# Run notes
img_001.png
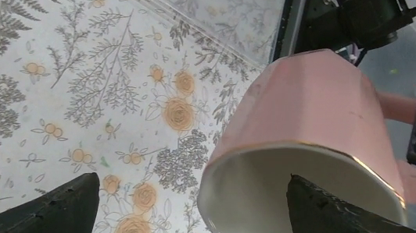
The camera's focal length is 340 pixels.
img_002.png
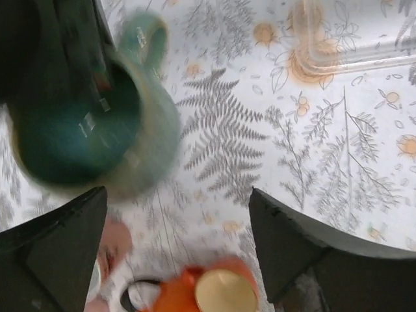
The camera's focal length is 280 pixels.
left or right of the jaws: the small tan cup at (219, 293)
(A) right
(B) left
A
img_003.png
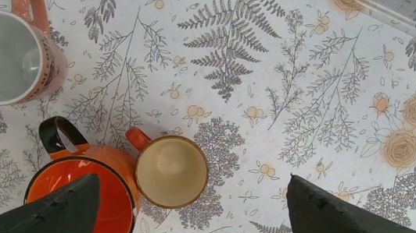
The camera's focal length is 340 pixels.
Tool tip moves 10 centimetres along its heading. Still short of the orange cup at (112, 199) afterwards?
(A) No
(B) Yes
A
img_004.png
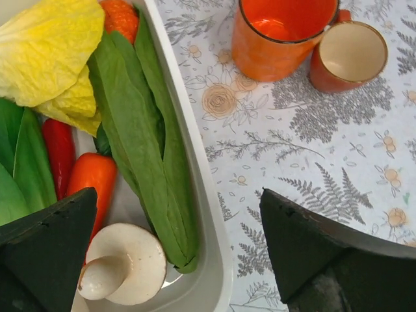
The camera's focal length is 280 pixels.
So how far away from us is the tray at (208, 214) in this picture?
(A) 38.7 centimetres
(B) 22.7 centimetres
B
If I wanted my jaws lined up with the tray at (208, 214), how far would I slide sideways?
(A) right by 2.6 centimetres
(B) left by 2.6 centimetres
A
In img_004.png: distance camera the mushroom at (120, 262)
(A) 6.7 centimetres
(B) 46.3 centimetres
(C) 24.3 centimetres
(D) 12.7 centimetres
C
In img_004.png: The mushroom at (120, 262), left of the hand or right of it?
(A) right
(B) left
B
